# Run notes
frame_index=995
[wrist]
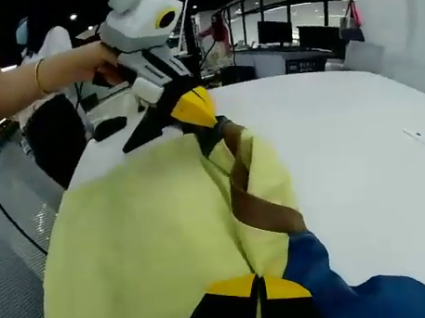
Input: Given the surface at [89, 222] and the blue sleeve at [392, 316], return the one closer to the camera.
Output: blue sleeve at [392, 316]
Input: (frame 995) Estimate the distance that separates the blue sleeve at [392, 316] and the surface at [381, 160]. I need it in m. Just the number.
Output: 0.185
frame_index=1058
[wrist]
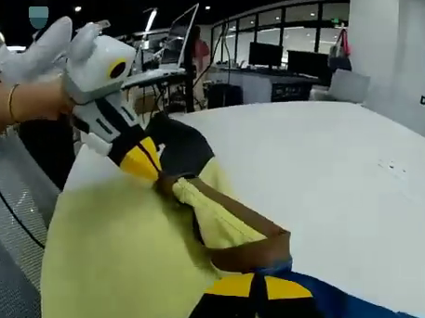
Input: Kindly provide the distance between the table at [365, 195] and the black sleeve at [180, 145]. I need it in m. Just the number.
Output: 0.308
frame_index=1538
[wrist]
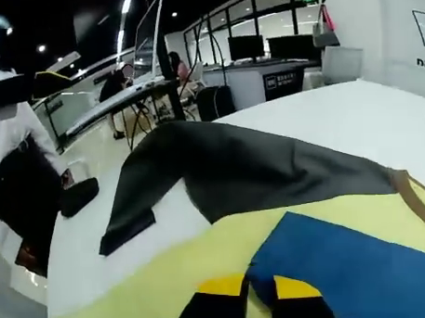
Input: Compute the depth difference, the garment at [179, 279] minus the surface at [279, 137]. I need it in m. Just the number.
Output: -0.081
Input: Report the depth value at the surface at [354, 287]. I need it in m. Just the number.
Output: 0.080
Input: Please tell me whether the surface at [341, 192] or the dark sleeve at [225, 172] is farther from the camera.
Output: dark sleeve at [225, 172]
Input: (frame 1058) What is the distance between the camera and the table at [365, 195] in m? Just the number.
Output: 0.209
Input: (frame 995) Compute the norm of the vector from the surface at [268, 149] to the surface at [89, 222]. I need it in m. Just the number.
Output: 0.217
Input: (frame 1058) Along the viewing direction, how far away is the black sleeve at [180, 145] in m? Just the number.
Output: 0.347
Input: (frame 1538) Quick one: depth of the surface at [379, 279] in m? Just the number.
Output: 0.075
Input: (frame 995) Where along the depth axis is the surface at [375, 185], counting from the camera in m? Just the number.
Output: 0.143
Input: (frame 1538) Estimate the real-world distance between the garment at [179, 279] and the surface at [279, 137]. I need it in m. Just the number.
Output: 0.179
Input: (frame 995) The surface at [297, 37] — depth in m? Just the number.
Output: 3.186
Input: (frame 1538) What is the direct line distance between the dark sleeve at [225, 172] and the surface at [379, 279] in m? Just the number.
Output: 0.184
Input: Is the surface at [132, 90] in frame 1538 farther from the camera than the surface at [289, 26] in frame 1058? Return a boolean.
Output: False
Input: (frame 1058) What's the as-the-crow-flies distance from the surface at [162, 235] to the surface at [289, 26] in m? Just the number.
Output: 4.597
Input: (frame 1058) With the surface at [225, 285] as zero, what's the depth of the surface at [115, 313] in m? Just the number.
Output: 0.027
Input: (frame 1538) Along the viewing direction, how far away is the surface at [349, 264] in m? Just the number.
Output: 0.095
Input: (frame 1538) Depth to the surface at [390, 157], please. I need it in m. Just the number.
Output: 0.183
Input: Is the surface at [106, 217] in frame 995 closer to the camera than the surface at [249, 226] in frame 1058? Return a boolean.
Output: False
